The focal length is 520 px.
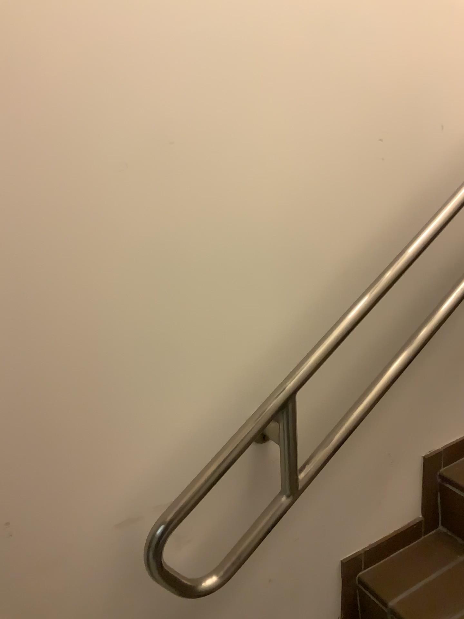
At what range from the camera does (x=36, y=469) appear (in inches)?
32.0

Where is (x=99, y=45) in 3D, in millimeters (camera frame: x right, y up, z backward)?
(-186, 363, -731)

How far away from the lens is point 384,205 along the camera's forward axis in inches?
42.3

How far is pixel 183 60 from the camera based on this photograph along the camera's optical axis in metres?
0.80

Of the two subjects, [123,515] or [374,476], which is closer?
[123,515]

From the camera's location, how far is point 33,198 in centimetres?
73

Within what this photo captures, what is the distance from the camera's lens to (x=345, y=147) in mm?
993

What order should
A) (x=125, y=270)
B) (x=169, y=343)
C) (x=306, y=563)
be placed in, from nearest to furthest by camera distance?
(x=125, y=270) < (x=169, y=343) < (x=306, y=563)

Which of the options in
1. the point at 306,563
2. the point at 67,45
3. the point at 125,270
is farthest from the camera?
the point at 306,563

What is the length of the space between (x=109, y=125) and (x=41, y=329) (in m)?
0.32

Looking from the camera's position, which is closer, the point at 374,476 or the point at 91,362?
the point at 91,362

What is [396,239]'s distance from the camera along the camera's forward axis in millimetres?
1115

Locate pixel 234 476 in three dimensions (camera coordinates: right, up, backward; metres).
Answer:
(0.01, -0.34, -1.02)

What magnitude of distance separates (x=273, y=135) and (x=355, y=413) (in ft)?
1.82

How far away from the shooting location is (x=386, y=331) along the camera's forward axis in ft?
3.79

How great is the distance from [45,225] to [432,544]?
1211mm

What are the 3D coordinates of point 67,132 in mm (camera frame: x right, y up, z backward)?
(-232, 241, -734)

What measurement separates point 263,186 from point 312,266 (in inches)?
7.5

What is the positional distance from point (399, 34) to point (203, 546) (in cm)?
107

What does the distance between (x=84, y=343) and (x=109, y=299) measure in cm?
8

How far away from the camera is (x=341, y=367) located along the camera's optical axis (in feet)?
3.62

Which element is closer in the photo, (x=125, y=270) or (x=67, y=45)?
(x=67, y=45)

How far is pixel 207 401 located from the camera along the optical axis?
954 millimetres
